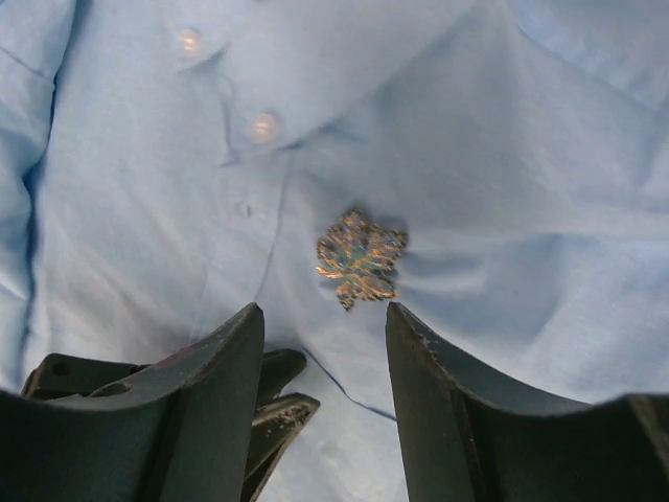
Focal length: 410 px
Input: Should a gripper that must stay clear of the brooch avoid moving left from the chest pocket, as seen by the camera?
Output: yes
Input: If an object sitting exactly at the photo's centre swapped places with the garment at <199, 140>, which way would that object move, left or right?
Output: left
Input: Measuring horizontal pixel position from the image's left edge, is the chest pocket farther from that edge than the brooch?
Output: yes
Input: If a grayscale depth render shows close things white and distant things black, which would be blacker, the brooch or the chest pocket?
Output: the brooch
